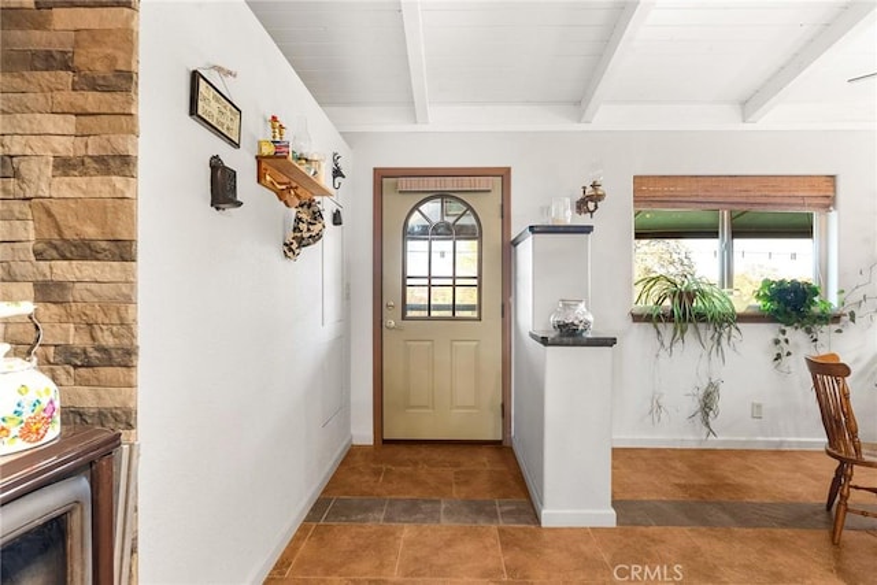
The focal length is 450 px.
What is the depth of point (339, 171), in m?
2.95
